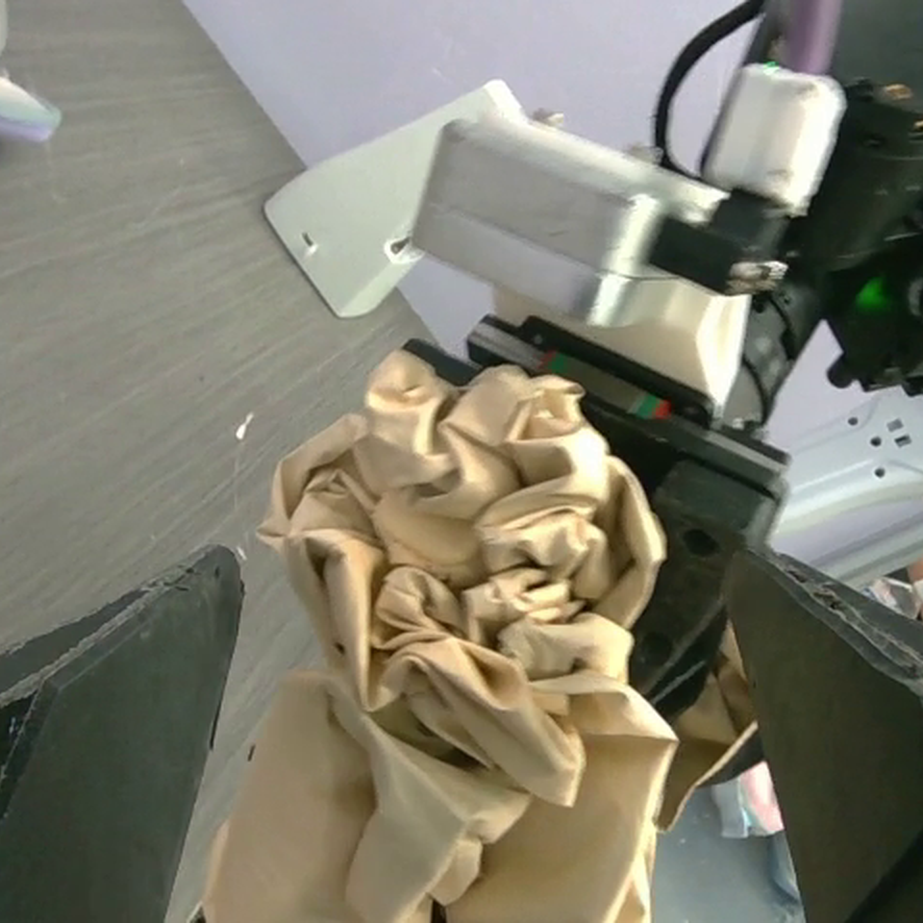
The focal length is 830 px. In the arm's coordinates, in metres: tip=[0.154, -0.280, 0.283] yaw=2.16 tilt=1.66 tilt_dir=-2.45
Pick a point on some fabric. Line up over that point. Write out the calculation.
Fabric: pixel (464, 754)
Spot straight below the gripper: (499, 565)
Gap right in the image: about 0.014 m (measured in the arm's xy plane; from this camera angle, the point appears left of the landing spot)
Gap up in the image: about -0.024 m
Image right, in the arm's axes = (cos(yaw), sin(yaw)) = (cos(2.16), sin(2.16)) = (-0.556, 0.831)
Image up, in the arm's axes = (-sin(yaw), cos(yaw)) = (-0.831, -0.556)
Move = gap right * image right + gap up * image up = 0.014 * (-0.556, 0.831) + (-0.024) * (-0.831, -0.556) = (0.012, 0.025) m
Target = tip + move = (0.154, -0.280) + (0.012, 0.025) = (0.166, -0.255) m
Distance to move = sqrt(0.012^2 + 0.025^2) = 0.028 m
Lined up to begin with (within 0.02 m)? 0.028 >= 0.02, so no
